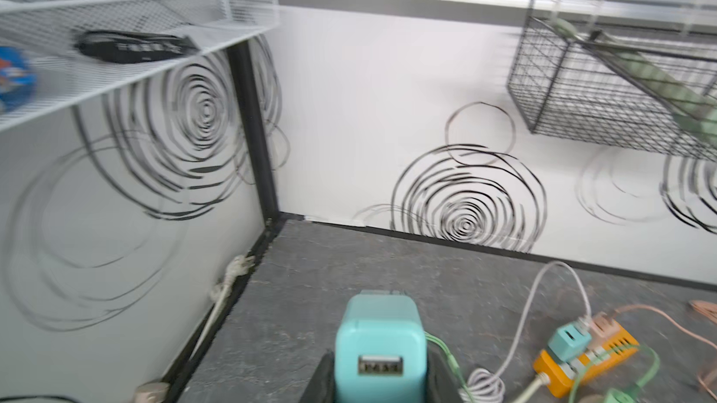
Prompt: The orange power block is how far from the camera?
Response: ~392 millimetres

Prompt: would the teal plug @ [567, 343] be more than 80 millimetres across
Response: nope

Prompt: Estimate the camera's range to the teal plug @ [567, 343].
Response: ~377 millimetres

